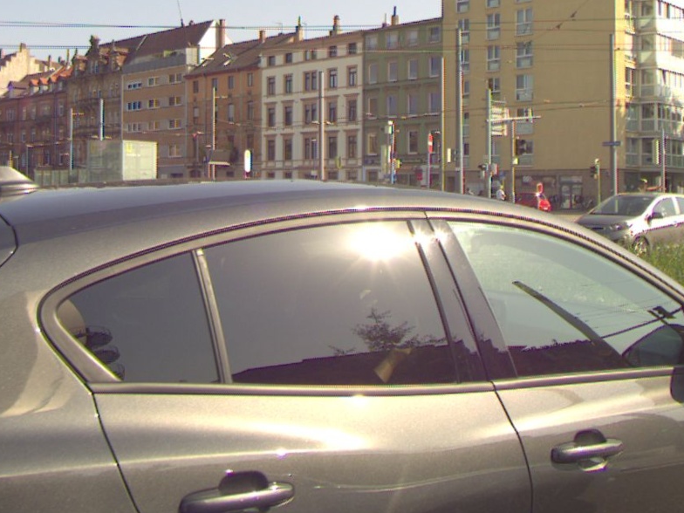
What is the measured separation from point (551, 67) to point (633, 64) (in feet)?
21.5

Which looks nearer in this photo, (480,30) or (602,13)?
(602,13)

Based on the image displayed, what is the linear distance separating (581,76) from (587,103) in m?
2.17

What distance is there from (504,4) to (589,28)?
26.0ft

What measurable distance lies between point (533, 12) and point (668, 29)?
11291 mm

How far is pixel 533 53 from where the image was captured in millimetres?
74357

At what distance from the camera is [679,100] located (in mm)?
78615

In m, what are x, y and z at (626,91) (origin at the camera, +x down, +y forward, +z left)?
(-13.03, 73.39, -22.71)

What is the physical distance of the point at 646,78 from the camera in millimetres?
73799

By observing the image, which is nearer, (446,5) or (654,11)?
(654,11)

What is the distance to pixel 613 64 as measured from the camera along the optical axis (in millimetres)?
71342

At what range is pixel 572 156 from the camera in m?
73.1

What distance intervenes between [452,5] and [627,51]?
1518 centimetres

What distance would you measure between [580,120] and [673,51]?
11.9m

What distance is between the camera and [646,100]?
76537 millimetres

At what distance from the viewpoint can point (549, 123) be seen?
243 ft

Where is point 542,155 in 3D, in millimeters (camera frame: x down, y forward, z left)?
(-8208, 74745, -16308)

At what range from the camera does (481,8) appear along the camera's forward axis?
77.3 meters

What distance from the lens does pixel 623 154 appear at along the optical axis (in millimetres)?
73748

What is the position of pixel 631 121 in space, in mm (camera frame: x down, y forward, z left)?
(-10806, 74498, -23319)
